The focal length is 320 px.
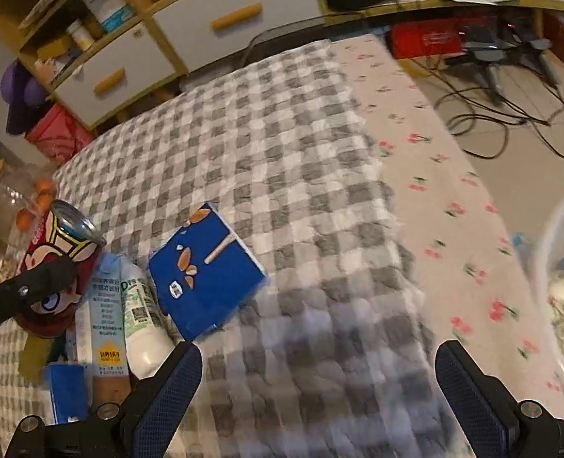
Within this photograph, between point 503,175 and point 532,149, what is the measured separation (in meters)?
0.114

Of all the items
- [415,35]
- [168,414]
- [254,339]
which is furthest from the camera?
[415,35]

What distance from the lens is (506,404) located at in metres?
0.058

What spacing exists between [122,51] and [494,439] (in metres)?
0.917

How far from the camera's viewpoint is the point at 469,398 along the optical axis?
0.069 m

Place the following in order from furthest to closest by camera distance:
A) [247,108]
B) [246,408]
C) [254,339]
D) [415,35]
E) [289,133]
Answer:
[415,35], [247,108], [289,133], [254,339], [246,408]

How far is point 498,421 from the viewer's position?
0.053 meters

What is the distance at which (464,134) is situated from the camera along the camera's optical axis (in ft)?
1.882

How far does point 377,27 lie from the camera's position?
692 mm

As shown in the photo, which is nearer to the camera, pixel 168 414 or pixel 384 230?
pixel 168 414

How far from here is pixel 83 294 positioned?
18.0 centimetres

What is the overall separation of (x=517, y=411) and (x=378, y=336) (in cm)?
11.3

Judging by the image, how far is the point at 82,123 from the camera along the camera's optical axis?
2.681 ft

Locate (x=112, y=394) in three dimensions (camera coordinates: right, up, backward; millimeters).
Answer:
(-115, -104, -167)

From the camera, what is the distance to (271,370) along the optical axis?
7.05 inches

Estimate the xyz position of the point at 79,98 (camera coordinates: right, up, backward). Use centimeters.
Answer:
(-60.1, 39.2, -73.8)

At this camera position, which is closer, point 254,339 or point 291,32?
point 254,339

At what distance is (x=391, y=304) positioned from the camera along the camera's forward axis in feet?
0.565

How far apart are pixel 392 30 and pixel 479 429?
879 mm

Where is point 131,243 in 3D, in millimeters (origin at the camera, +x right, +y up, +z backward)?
(-149, -12, -288)

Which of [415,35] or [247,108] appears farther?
[415,35]

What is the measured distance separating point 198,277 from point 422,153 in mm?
188

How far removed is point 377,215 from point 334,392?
0.381 feet
